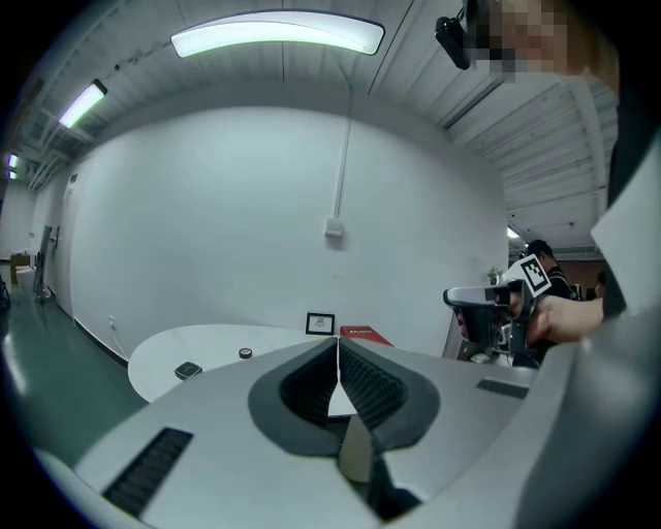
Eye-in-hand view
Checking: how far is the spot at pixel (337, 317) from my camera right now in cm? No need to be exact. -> Roughly 84cm
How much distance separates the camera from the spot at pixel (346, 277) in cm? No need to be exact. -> Roughly 86cm
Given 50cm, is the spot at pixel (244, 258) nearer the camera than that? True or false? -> False
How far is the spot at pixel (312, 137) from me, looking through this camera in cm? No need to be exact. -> Roughly 83cm
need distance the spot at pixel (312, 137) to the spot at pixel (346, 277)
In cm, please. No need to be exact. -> Roughly 90cm
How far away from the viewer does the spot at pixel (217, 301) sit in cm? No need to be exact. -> Roughly 73cm
